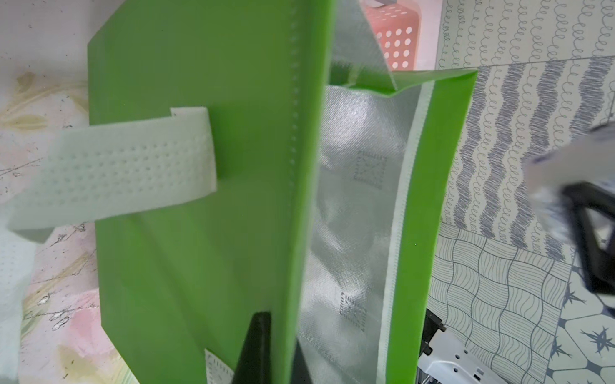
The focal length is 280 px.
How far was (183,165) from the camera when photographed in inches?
3.01

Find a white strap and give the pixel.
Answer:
(116, 173)

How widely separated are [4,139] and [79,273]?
0.133 metres

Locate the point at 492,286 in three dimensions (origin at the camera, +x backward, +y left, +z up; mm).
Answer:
(-733, -420, -202)

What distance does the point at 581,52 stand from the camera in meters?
0.541

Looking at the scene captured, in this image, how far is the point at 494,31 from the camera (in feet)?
2.039

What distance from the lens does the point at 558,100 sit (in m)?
0.576

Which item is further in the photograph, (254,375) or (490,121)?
(490,121)

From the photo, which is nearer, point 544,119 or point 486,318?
point 544,119

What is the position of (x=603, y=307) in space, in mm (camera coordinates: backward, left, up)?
(-604, -527, -191)

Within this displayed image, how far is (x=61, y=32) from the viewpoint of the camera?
204mm

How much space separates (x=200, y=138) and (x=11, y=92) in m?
0.245

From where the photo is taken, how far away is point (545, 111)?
0.592 meters

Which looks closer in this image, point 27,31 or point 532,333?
point 27,31

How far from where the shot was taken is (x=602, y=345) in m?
0.617

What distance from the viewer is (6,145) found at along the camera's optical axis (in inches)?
7.79

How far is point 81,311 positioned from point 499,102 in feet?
2.593

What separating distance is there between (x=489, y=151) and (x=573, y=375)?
44.1 centimetres
